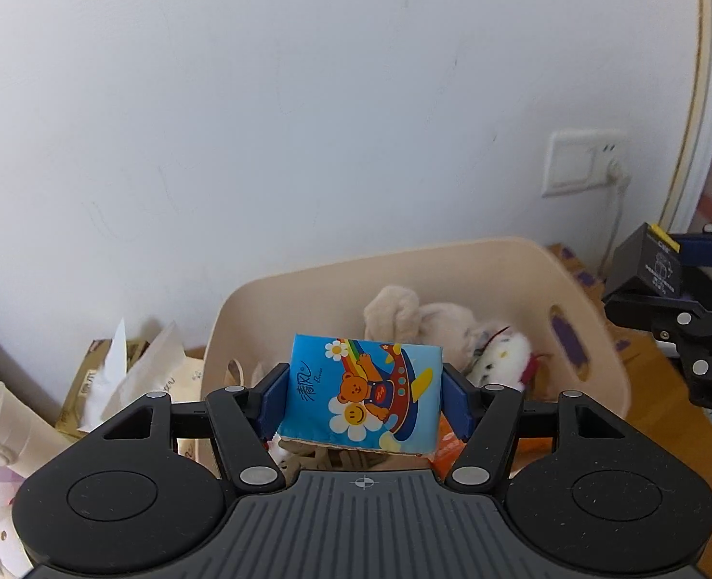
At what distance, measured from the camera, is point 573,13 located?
277mm

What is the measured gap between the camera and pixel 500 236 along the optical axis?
46.5 cm

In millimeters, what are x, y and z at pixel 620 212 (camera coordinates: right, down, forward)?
(487, -141, 520)

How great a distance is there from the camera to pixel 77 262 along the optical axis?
300 mm

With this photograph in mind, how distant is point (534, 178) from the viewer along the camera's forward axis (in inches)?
16.54

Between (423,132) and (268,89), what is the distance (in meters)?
0.163

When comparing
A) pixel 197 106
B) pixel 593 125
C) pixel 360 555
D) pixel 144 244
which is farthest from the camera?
pixel 593 125

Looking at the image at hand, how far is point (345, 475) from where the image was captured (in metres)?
0.061

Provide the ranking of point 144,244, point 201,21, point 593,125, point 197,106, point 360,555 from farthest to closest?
point 593,125
point 144,244
point 197,106
point 201,21
point 360,555

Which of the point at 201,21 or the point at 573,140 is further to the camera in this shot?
the point at 573,140

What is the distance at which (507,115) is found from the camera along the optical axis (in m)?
0.354

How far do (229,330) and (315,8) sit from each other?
0.975 feet

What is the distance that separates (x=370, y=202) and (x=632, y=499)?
0.362 m

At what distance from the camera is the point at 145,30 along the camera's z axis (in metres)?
0.200

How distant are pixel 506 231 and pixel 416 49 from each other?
27.6cm

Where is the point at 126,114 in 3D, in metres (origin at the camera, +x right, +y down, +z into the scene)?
(-0.201, -0.152, 0.239)

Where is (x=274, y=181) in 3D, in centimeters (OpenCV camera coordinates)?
(-7.9, -10.4, 33.0)

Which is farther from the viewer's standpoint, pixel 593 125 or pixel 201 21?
pixel 593 125

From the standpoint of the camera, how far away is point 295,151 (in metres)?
0.318

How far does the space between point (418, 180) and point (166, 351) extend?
0.314 meters

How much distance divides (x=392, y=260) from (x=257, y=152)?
16.1cm

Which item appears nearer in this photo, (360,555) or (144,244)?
(360,555)

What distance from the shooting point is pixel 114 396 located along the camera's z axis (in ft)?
0.774
